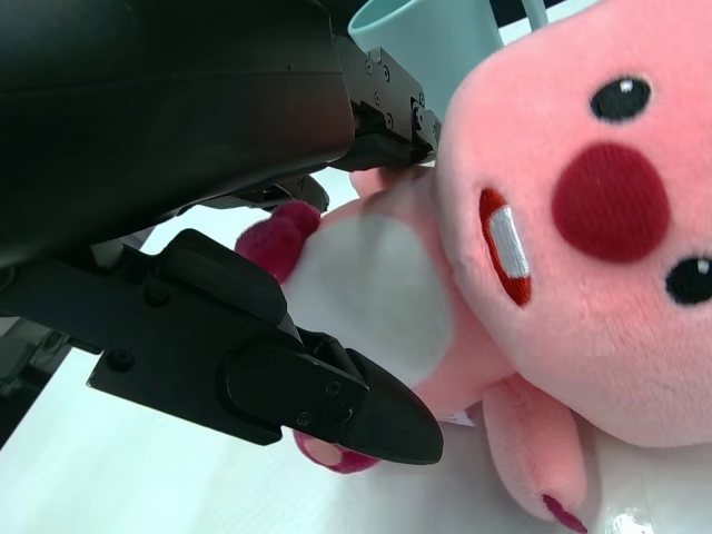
Less than 38 millimeters between the lens and pixel x=274, y=45?
=> No.
Less than 70 millimeters between the lens and pixel x=609, y=350?
=> No.
Less than 90 millimeters between the lens and pixel x=188, y=179?
=> Yes.
